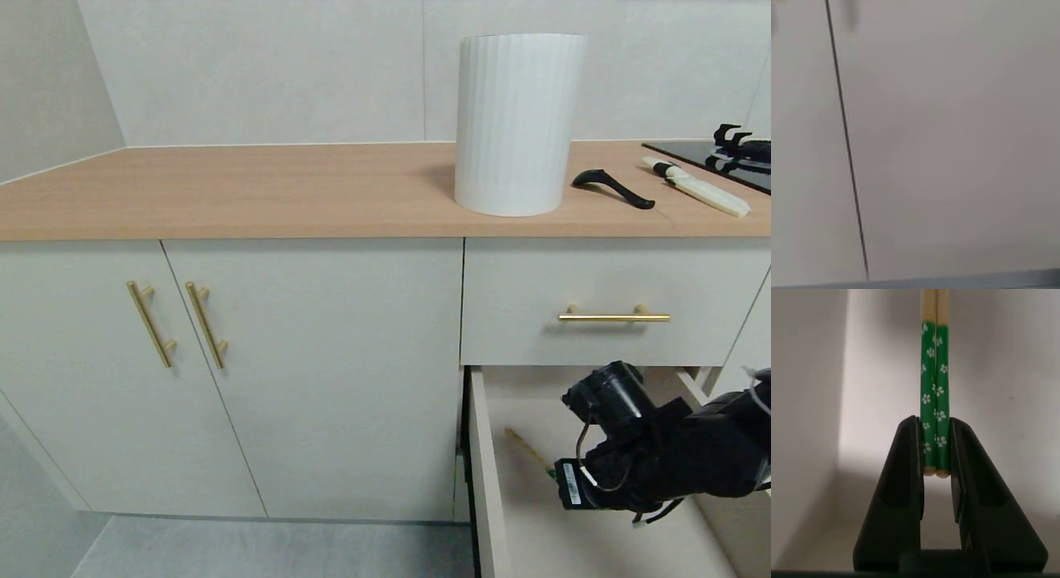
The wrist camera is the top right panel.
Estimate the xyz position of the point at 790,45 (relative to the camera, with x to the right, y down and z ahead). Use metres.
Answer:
(-0.124, -0.098, 0.520)

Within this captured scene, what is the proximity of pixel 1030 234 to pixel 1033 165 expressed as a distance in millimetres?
126

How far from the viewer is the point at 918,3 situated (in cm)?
50.8

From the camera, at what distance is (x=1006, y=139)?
2.021ft

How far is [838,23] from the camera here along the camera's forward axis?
1.677 ft

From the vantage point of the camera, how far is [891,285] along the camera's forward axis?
820 mm

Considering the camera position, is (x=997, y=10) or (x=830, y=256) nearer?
(x=997, y=10)

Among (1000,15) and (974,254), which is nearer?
(1000,15)

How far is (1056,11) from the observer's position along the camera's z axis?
0.526 metres

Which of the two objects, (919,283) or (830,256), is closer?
(830,256)

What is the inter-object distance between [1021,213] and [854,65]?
0.307 meters

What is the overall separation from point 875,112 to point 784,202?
175 millimetres

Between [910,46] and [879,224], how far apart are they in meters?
0.255

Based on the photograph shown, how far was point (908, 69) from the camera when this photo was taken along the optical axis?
0.550 m

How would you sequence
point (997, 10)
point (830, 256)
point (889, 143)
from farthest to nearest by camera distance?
point (830, 256) → point (889, 143) → point (997, 10)

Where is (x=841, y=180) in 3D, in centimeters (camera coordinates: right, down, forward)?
(-9.1, 4.4, 63.0)

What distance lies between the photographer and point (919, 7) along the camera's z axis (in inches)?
20.10

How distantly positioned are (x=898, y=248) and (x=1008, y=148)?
212mm

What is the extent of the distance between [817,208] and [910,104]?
19.1 cm

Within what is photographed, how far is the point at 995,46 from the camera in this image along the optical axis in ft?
1.779

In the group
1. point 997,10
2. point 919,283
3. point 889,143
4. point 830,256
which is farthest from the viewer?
point 919,283

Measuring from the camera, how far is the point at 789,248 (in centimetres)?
69.3

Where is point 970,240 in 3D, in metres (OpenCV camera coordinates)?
(0.075, 0.134, 0.716)
